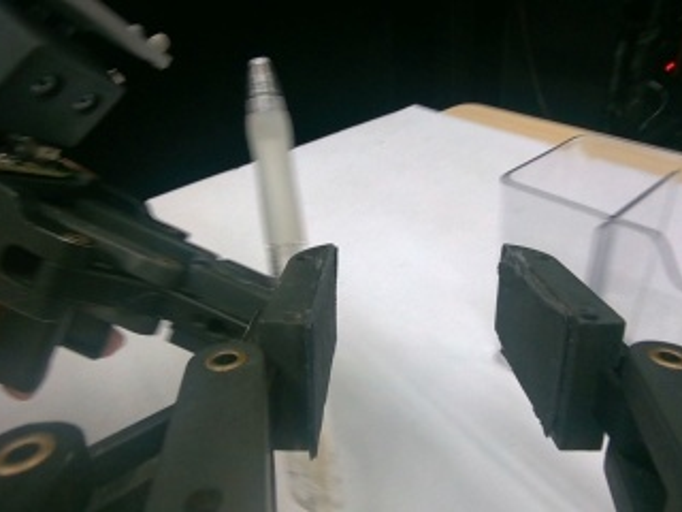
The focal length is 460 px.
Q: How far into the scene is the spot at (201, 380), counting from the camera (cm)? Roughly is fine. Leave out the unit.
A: 7
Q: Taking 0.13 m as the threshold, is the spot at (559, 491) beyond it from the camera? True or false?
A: True
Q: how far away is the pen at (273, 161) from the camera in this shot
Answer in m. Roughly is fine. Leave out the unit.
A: 0.14
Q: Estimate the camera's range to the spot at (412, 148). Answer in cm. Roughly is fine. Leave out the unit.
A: 47
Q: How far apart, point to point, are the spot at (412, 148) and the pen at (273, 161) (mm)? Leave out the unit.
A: 358
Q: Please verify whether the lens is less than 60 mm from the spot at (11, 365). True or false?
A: False
